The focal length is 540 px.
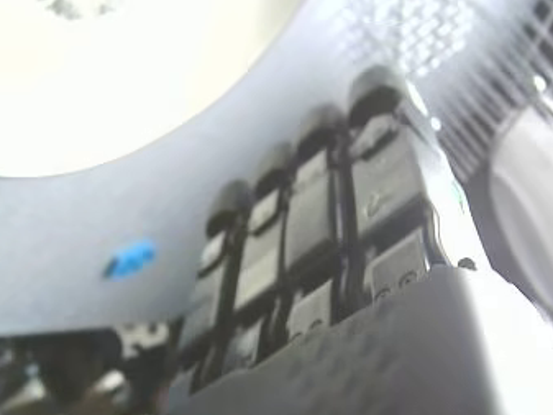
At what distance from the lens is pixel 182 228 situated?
1.735 feet

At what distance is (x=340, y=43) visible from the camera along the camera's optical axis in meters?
0.40

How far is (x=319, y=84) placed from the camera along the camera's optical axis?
43.3 cm

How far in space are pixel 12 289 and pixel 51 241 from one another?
6.4 centimetres

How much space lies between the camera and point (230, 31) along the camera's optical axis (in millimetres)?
272

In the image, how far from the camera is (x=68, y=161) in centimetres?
24.0

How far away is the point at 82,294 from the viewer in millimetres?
510

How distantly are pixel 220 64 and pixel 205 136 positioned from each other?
0.394ft

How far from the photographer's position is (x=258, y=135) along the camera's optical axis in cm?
44.9

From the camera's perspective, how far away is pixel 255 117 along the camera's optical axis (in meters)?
0.41

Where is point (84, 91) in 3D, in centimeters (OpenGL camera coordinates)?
(-9.0, 5.4, -25.7)

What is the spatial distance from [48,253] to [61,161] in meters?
0.18

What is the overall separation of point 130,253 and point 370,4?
287 millimetres

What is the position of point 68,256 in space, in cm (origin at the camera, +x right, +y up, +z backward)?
(-16.6, -3.8, -41.7)

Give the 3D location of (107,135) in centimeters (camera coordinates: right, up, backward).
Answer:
(-7.8, 3.3, -25.0)

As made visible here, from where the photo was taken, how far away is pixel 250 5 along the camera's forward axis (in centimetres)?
26.9
